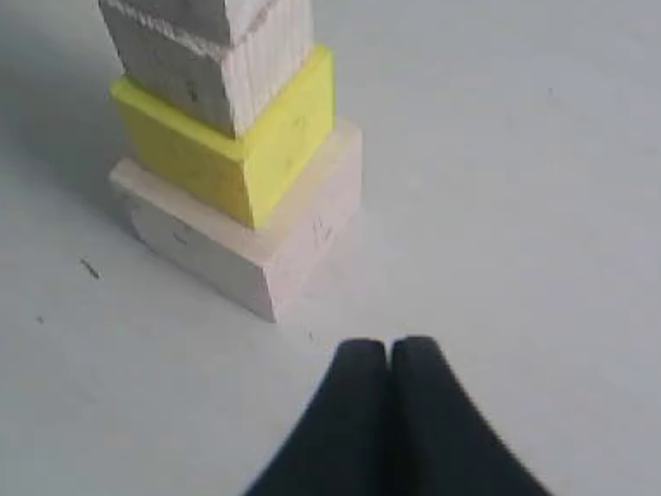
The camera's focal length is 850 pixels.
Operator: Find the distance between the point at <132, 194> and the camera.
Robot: 37.4 centimetres.
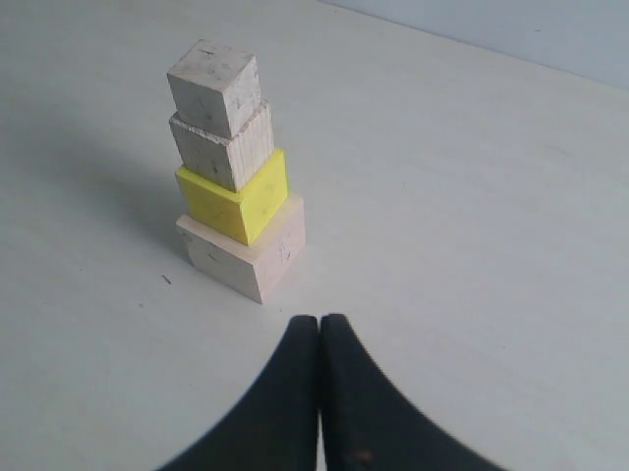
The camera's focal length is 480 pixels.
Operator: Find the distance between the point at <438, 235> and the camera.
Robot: 49.1 centimetres.
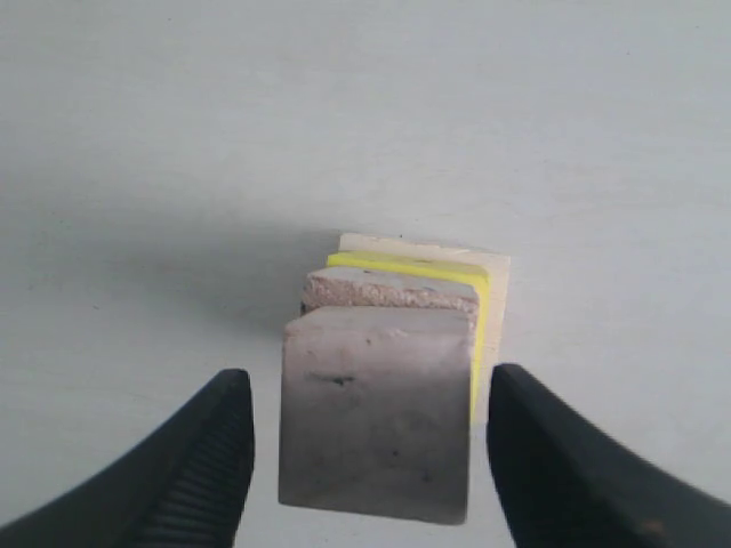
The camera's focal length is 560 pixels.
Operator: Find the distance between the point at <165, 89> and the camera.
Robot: 37.4 centimetres.
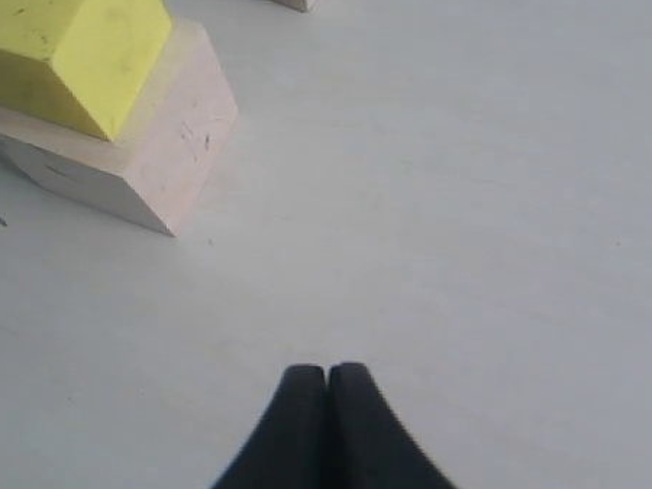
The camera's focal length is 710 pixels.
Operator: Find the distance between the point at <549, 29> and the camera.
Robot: 38.6 centimetres.
